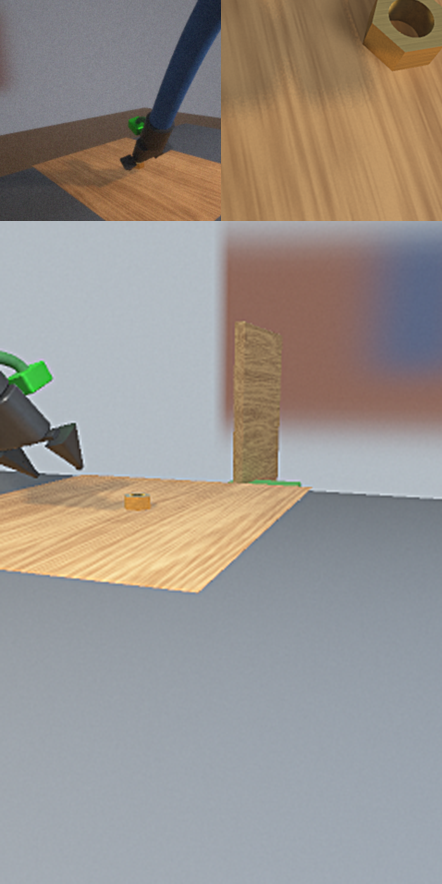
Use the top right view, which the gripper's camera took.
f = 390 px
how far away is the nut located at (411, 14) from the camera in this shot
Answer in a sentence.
Its depth is about 177mm.
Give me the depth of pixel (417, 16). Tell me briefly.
176mm from the camera.
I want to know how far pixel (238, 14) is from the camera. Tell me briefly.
Somewhere near 169mm.
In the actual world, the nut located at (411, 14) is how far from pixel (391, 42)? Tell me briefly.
Just about 28mm.
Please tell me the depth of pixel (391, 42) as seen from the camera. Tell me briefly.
159mm or so.
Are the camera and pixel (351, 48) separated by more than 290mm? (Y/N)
N
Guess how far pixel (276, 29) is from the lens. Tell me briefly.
About 170mm.
